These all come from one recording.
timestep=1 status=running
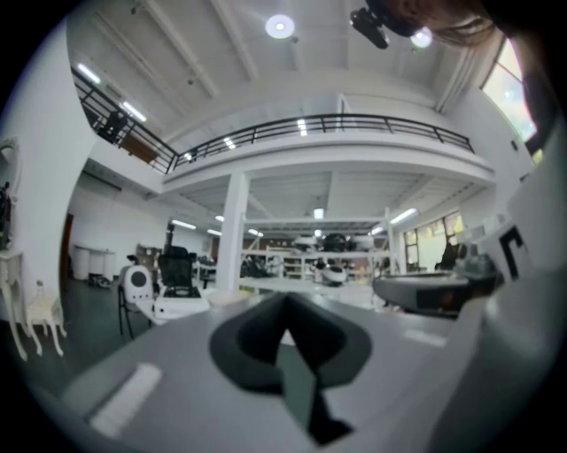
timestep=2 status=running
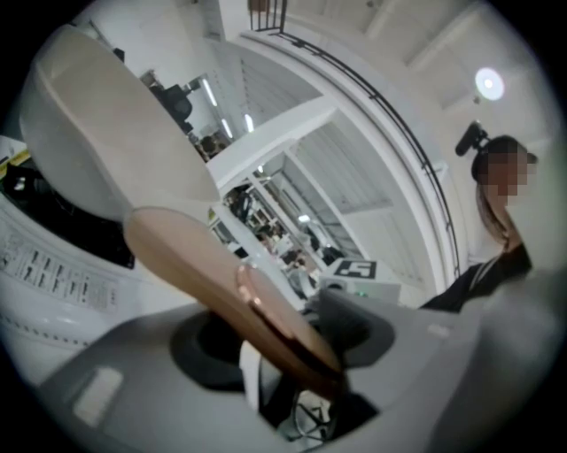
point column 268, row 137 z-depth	3 ft
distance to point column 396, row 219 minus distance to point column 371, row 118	2 ft
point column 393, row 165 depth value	4 ft
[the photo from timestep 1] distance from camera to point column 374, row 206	11 ft
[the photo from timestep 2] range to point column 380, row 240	8 ft
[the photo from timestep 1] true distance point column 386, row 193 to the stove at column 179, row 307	13 ft
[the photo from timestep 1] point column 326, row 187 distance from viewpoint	9 ft
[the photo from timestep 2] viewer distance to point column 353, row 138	4 ft
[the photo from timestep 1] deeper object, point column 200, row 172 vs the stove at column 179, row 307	point column 200, row 172
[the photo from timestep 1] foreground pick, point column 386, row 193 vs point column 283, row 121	point column 283, row 121
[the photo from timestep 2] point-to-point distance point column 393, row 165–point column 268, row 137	4 ft
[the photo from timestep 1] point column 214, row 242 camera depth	21 ft
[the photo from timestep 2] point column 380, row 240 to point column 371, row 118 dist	8 ft
